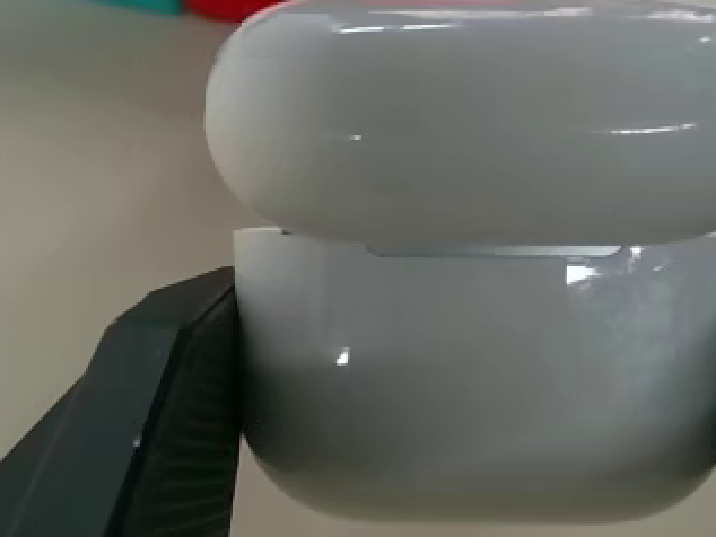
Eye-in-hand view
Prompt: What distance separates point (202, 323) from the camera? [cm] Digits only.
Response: 8.2

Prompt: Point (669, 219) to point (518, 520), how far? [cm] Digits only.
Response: 3.3

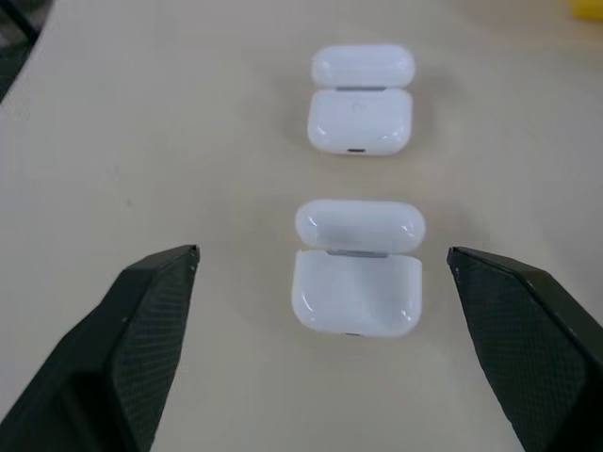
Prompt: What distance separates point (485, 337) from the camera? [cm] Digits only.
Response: 8.2

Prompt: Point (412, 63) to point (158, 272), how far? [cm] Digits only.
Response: 13.6

